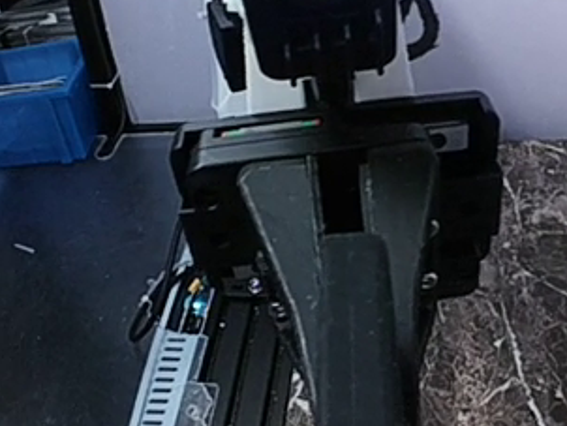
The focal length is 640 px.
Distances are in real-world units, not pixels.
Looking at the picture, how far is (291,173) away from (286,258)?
1.00 inches

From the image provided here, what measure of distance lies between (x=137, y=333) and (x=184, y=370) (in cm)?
6.6

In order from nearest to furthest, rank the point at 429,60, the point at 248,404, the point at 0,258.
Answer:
the point at 248,404 < the point at 0,258 < the point at 429,60

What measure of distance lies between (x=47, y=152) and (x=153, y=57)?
18.7 cm

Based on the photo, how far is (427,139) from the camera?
0.175 m

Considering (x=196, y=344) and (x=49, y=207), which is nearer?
(x=196, y=344)

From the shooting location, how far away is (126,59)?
80.8cm

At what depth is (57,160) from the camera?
0.822 metres

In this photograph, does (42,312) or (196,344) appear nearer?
(196,344)

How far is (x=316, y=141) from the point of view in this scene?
18.1 centimetres

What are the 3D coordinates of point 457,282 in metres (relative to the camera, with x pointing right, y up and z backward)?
(0.058, -0.024, -0.211)

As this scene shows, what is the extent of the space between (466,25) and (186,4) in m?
0.337

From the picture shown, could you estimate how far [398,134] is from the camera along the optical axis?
17.9 cm

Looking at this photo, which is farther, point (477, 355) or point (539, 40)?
point (539, 40)

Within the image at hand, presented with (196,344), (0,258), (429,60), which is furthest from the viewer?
(429,60)

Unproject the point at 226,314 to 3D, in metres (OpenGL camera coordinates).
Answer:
(-0.053, -0.093, -0.588)

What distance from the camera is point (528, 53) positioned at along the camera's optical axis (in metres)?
0.722

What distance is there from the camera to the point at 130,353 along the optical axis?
56.3 cm

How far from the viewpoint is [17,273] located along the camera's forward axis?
2.195 feet

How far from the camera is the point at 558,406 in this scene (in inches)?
18.10

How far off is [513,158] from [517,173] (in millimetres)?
28

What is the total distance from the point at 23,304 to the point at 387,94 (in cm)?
52.5

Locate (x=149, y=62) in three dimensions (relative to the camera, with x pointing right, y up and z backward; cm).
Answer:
(-17.6, 19.2, -80.9)
